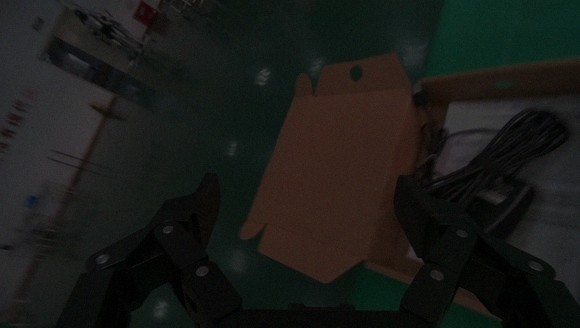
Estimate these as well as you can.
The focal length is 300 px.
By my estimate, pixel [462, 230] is 0.106 m from the camera.
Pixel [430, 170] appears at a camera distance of 0.338 m.
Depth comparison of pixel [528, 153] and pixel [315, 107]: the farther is pixel [315, 107].
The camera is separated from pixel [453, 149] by 0.338 m.
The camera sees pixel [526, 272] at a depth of 0.090 m.
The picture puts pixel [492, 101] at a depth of 0.327 m.
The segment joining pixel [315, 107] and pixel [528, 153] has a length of 0.262 m.
